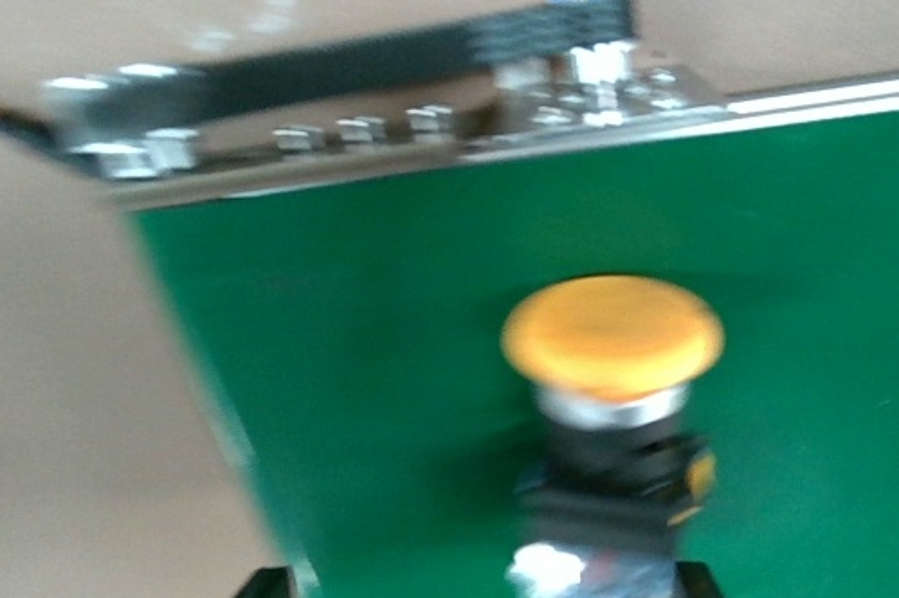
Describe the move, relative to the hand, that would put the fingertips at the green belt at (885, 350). Go 93 millimetres to the right, 56 millimetres up and 1 millimetre forward.
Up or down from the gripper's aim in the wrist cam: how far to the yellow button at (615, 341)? Nudge it 59 millimetres up.
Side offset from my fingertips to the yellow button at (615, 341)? I'd say 28 millimetres to the right.
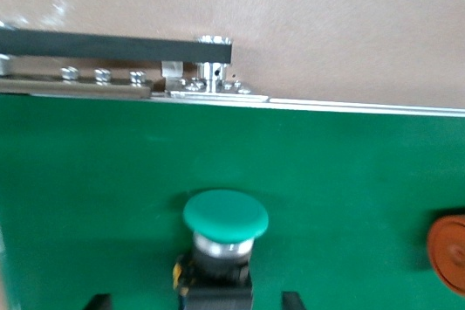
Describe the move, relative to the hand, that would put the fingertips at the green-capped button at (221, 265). Go 11 millimetres to the right, 19 millimetres up and 1 millimetre forward.
